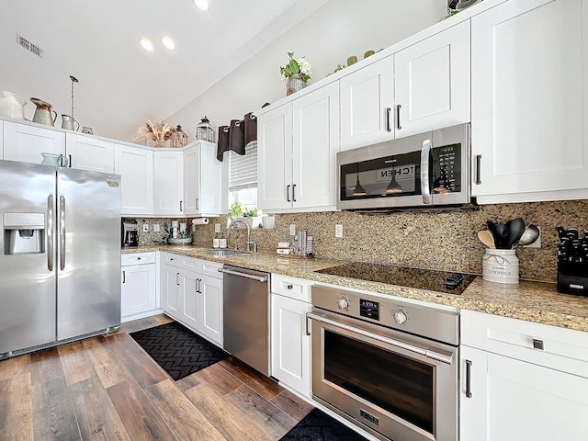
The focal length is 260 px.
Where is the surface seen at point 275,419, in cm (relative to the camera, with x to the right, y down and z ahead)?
(-12, 125, 165)

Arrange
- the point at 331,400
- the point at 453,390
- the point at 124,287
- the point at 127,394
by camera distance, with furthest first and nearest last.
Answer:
the point at 124,287 > the point at 127,394 > the point at 331,400 > the point at 453,390

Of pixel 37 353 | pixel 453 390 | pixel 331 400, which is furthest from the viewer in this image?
pixel 37 353

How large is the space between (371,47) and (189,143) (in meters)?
2.86

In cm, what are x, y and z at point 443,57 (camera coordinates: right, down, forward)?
(80, -88, 142)

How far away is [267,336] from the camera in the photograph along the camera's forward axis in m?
1.96

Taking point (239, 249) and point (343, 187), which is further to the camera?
point (239, 249)

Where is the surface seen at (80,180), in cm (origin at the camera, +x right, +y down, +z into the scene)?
(-220, -41, 272)

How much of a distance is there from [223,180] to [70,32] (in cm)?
260

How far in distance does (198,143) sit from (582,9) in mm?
3447

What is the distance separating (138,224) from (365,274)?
12.2 feet

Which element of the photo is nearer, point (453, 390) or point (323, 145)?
point (453, 390)

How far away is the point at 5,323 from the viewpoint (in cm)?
237

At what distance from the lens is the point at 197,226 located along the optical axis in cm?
413

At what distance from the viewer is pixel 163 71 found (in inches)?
147

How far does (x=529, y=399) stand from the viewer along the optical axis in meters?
0.98

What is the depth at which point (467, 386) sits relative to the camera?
110 cm

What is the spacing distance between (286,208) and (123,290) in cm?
240

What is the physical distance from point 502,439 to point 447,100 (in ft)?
5.09

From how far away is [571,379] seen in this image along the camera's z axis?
90 centimetres

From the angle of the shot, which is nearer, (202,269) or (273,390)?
(273,390)

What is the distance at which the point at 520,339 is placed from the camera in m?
0.99

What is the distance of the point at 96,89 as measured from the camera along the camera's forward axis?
4258mm
